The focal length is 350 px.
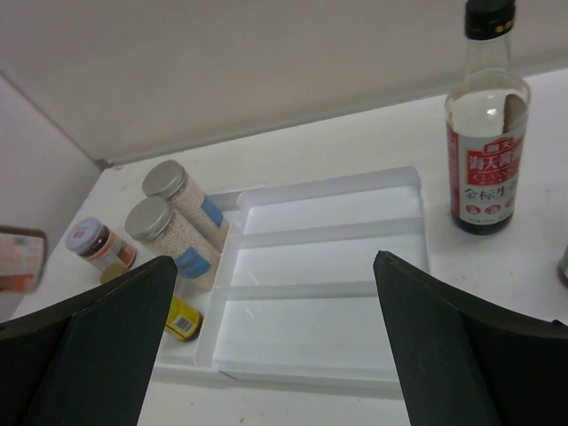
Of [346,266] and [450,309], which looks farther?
[346,266]

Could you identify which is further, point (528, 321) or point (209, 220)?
point (209, 220)

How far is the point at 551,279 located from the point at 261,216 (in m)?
0.369

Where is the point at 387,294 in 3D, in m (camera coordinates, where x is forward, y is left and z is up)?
(0.130, -0.038, -0.029)

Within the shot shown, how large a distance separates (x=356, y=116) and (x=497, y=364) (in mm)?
590

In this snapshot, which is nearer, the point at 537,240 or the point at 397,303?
the point at 397,303

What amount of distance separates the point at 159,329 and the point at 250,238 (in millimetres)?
379

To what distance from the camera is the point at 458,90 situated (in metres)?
0.292

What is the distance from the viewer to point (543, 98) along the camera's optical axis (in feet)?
1.577

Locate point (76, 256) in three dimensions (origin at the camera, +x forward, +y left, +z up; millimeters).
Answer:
(680, 411, -80)

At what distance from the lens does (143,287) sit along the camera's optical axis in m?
0.116

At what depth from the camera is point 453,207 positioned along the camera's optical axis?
39.5 cm

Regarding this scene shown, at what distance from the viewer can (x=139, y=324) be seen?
0.369 feet

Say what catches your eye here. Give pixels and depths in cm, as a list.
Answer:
- white tray (328, 202): 51.0 cm
- black-capped bottle (486, 133): 28.8 cm

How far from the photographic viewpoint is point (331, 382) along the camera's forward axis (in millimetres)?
357

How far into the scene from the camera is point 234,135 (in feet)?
2.462

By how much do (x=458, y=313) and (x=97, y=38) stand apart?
74.0 cm

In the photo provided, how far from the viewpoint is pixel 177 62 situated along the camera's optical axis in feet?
2.074
